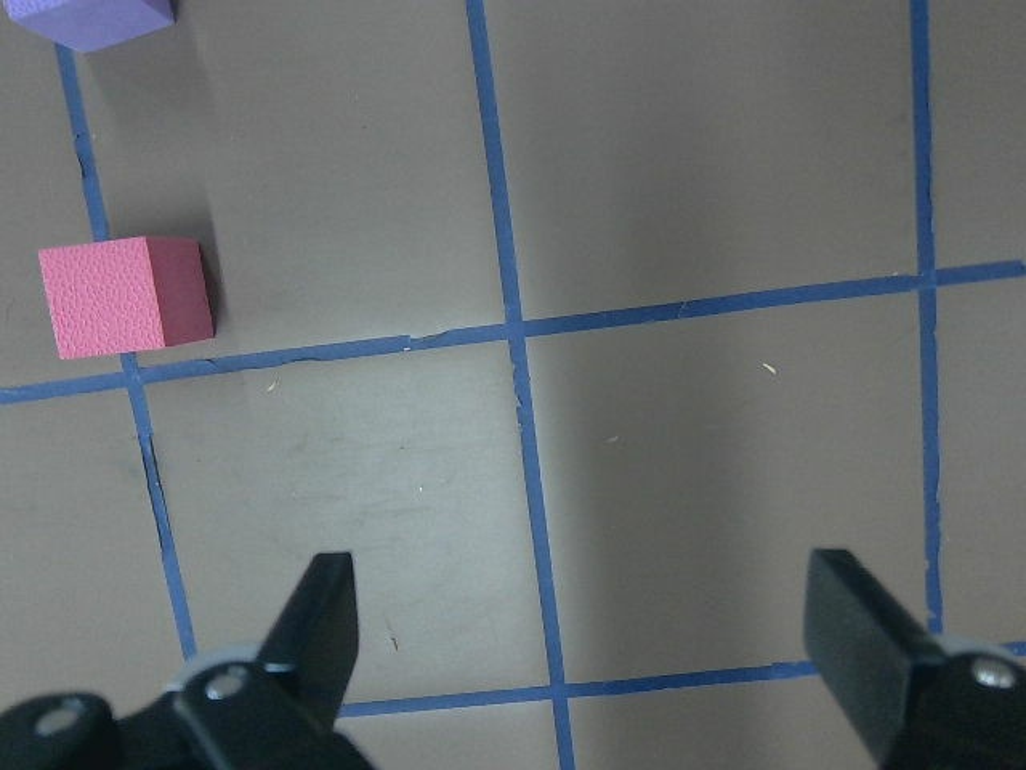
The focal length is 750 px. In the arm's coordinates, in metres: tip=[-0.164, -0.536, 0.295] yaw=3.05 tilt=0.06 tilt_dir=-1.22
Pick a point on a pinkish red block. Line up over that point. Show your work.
Pinkish red block: pixel (125, 295)
Spot straight below the gripper: (569, 371)
Error right in the picture ≈ -0.232 m
Error up in the picture ≈ 0.051 m
Picture right, in the arm's axes = (cos(yaw), sin(yaw)) = (cos(3.05), sin(3.05)) = (-0.996, 0.091)
Picture up, in the arm's axes = (-sin(yaw), cos(yaw)) = (-0.091, -0.996)
Move = error right · picture right + error up · picture up = -0.232 · (-0.996, 0.091) + 0.051 · (-0.091, -0.996) = (0.226, -0.072) m
New position = tip + move = (-0.164, -0.536) + (0.226, -0.072) = (0.062, -0.608) m
Length of the move = √(0.226² + (-0.072)²) = 0.237 m
Already lined up (within 0.02 m)? 0.237 ≥ 0.02, so no
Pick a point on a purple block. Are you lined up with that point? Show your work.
Purple block: pixel (69, 28)
Spot straight below the gripper: (569, 371)
Error right in the picture ≈ -0.260 m
Error up in the picture ≈ 0.191 m
Picture right, in the arm's axes = (cos(yaw), sin(yaw)) = (cos(3.05), sin(3.05)) = (-0.996, 0.091)
Picture up, in the arm's axes = (-sin(yaw), cos(yaw)) = (-0.091, -0.996)
Move = error right · picture right + error up · picture up = -0.260 · (-0.996, 0.091) + 0.191 · (-0.091, -0.996) = (0.242, -0.214) m
New position = tip + move = (-0.164, -0.536) + (0.242, -0.214) = (0.078, -0.750) m
Length of the move = √(0.242² + (-0.214)²) = 0.323 m
Lined up (within 0.02 m)? 0.323 ≥ 0.02, so no
